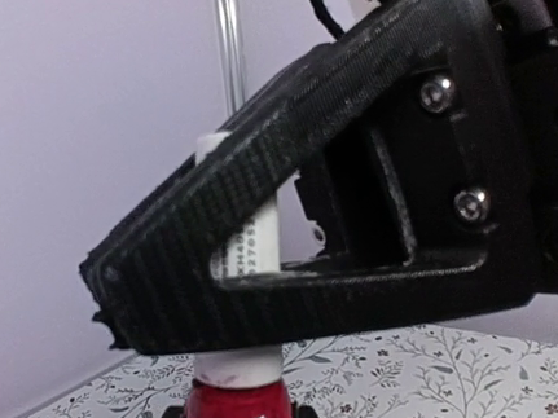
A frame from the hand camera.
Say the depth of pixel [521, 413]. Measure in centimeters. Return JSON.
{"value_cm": 42.2}

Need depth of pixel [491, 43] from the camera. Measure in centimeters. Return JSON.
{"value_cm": 7.2}

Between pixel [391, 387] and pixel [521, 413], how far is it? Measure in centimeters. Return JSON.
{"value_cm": 16.6}

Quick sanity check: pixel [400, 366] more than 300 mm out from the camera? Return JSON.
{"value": true}

